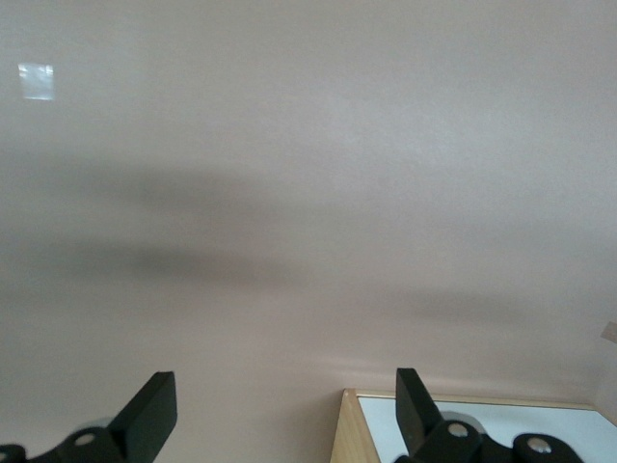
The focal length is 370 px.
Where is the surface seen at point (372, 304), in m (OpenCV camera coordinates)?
(0.069, 0.077, 0.422)

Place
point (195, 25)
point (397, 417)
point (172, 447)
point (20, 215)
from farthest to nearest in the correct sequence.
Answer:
point (172, 447), point (20, 215), point (195, 25), point (397, 417)

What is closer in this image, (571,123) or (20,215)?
(20,215)

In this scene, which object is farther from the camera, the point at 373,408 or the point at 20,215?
the point at 373,408

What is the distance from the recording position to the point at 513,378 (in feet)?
1.55

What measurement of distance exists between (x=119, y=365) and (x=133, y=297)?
0.268 ft

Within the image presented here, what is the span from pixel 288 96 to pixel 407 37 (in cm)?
12.8

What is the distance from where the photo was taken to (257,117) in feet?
1.18

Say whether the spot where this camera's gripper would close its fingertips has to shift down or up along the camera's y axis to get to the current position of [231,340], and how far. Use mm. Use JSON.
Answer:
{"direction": "down", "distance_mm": 54}

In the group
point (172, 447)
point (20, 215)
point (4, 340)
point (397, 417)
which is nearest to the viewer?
point (397, 417)

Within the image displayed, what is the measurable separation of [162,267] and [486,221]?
35.2 centimetres

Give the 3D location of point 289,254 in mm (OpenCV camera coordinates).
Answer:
(-23, 20, 396)

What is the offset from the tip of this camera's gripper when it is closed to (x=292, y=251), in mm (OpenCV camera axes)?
(-10, -46, 231)

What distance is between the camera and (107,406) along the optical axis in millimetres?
413

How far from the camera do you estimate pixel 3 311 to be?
37.4 centimetres

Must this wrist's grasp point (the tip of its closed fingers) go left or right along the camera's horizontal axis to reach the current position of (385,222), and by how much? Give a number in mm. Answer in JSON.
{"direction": "right", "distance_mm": 89}

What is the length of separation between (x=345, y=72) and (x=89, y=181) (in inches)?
10.50

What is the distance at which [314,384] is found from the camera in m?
0.44

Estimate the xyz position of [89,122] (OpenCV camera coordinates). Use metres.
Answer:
(-0.205, -0.105, 0.341)

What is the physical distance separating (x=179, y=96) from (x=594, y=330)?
0.56m

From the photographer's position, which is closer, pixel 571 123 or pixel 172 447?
pixel 571 123

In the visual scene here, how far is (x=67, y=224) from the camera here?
36.1cm

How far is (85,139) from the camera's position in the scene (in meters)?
0.34

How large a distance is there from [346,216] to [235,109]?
15.3cm

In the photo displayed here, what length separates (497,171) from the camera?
0.40 m

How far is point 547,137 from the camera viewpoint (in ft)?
1.31

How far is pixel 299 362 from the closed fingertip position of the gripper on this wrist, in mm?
278
